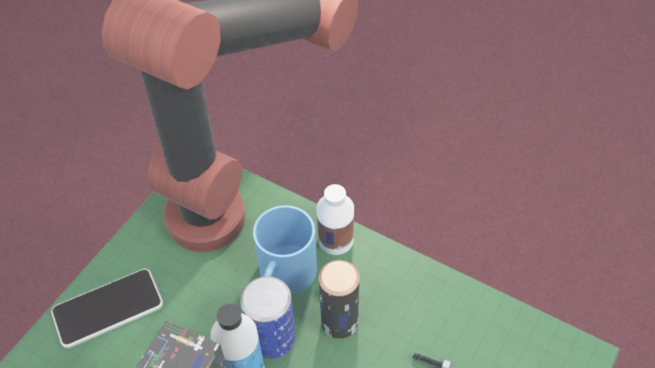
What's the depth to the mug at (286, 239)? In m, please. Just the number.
1.18

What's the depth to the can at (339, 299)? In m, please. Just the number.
1.00

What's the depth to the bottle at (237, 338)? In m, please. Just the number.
0.95

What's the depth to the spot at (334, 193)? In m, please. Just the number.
1.10

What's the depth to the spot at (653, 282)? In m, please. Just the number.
2.13

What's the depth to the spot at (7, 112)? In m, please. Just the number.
2.55

